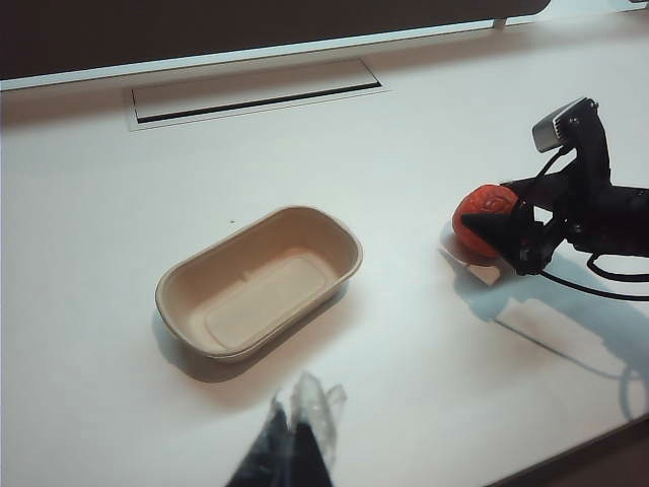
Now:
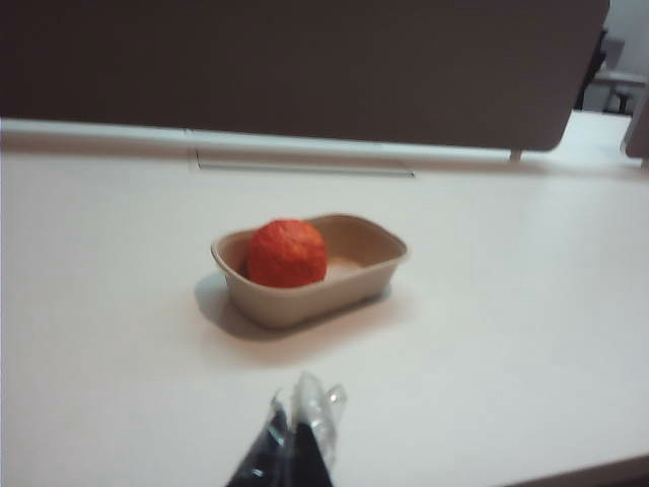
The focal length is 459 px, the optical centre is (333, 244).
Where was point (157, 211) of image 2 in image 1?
[101, 208]
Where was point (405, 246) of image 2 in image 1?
[356, 247]
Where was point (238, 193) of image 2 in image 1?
[185, 157]
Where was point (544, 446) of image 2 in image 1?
[481, 461]
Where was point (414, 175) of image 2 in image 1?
[380, 82]
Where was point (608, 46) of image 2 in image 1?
out of view
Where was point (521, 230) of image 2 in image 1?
[492, 157]
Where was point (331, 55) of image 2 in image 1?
out of view
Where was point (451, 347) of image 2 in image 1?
[405, 351]
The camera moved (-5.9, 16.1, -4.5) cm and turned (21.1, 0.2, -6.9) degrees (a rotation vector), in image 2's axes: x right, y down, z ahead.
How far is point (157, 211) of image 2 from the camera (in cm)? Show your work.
Match in image 1: (101, 208)
Lens distortion: small
Without the rotation = (101, 208) rotated by (-21.1, -0.2, 6.9) degrees = (88, 351)
Parallax in y = 351 − 211 = 140 px
Pixels from centre = 351 − 244 = 107 px
Depth = (focal length × move down − pixels from centre × move ahead) / parallax = (459 × 16.1 − 107 × (-4.5)) / 140 = (7389.9 − (-481.5)) / 140 = 7871.4 / 140 = 56.2 cm
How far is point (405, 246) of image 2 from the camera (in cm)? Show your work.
Match in image 1: (356, 247)
Lens distortion: small
Without the rotation = (356, 247) rotated by (-21.1, -0.2, 6.9) degrees = (345, 427)
Parallax in y = 427 − 246 = 181 px
Pixels from centre = 427 − 244 = 183 px
Depth = (focal length × move down − pixels from centre × move ahead) / parallax = (459 × 16.1 − 183 × (-4.5)) / 181 = (7389.9 − (-823.5)) / 181 = 8213.4 / 181 = 45.4 cm
